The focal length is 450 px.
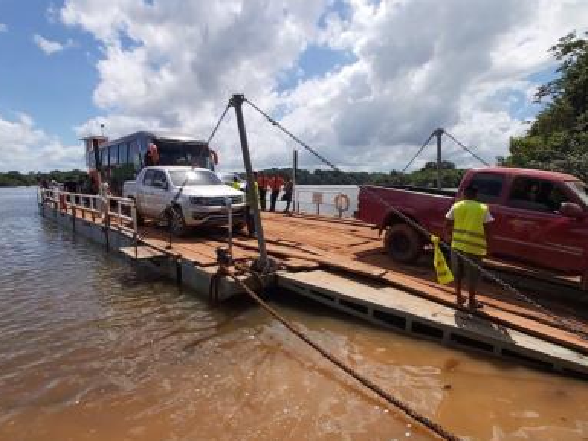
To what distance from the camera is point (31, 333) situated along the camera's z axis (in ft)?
23.3

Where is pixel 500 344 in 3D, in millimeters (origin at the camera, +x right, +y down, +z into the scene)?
(2478, 1490, 5366)

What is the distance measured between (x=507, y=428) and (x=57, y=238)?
60.1 feet

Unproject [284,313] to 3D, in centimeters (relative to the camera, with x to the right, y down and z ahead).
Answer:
(-15, 156, 752)

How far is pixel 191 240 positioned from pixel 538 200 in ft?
25.7

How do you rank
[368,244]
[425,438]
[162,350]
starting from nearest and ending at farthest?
[425,438] < [162,350] < [368,244]

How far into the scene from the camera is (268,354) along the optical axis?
5.98 meters

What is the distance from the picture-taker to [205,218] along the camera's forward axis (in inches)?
444

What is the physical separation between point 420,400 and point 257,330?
2919 mm

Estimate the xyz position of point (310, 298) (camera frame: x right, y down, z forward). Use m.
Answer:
(0.29, 1.34, 7.72)

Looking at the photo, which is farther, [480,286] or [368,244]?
[368,244]

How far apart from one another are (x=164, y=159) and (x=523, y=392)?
14.0m

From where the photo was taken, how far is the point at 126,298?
8921 millimetres

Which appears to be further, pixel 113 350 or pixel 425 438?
pixel 113 350

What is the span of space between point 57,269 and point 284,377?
917 centimetres

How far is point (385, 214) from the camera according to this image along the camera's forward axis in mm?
8747

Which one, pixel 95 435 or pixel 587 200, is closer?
pixel 95 435

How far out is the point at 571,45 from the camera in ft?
82.3

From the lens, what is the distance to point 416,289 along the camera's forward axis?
272 inches

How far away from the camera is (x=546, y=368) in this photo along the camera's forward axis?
5079 millimetres

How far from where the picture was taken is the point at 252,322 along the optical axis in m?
7.18

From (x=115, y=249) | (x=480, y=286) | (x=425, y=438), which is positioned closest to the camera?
(x=425, y=438)

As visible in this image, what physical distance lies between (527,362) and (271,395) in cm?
301
